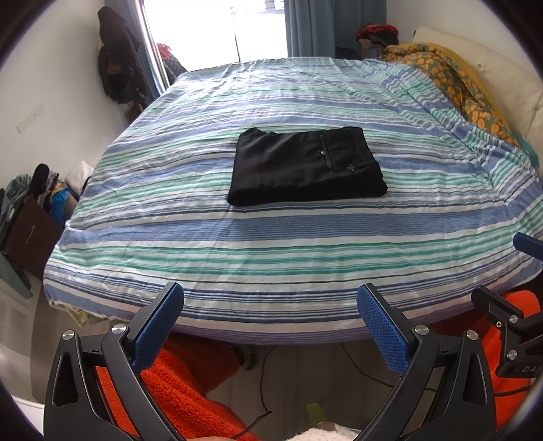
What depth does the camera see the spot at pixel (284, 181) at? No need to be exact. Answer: ~38 cm
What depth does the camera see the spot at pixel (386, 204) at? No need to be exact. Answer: ~38 cm
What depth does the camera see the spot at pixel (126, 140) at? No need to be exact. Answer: ~66 cm
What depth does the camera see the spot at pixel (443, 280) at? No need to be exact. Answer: ~26 cm
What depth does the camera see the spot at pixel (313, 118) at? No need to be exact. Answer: ~61 cm
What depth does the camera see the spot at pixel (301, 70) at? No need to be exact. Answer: ~100 cm
